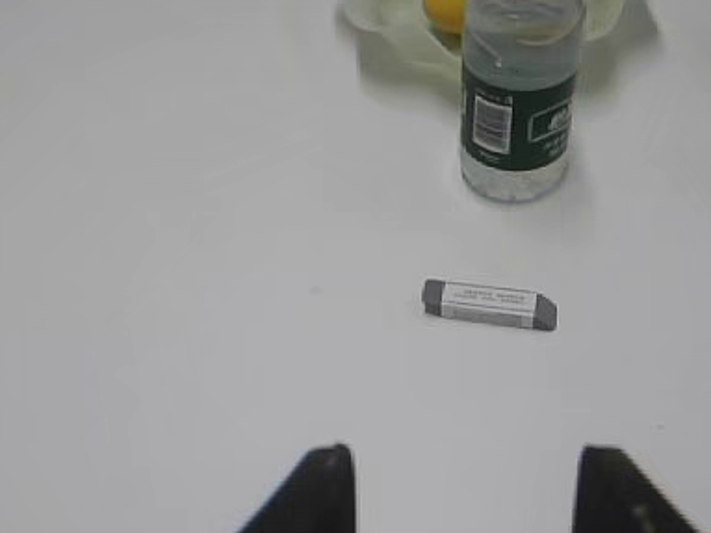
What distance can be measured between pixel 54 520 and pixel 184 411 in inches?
2.63

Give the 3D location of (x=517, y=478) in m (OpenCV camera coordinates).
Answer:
(0.068, 0.089, 0.379)

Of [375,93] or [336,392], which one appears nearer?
[336,392]

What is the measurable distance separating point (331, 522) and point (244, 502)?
0.965 feet

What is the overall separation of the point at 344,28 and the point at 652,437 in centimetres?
34.3

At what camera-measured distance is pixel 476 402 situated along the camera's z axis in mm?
405

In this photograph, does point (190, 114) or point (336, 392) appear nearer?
point (336, 392)

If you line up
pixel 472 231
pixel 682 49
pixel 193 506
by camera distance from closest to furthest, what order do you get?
pixel 193 506 → pixel 472 231 → pixel 682 49

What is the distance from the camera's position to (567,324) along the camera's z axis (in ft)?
1.409

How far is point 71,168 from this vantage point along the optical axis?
20.78 inches

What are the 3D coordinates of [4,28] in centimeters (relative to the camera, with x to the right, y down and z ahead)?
(-22.6, -15.4, 62.3)

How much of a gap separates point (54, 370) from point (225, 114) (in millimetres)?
190

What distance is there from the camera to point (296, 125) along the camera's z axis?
21.28 inches

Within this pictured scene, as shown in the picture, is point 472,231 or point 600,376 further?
point 472,231

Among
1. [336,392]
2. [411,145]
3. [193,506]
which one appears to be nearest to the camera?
[193,506]

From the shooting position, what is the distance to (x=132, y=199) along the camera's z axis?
1.665 ft

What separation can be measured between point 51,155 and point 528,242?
10.76 inches

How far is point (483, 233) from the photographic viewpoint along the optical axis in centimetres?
47.2

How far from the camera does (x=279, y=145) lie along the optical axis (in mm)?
529

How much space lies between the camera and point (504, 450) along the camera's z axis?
0.388 m

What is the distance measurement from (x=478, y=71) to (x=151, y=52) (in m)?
0.251

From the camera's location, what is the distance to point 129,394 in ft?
1.390

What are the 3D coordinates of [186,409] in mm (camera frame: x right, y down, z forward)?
(-74, 64, 416)
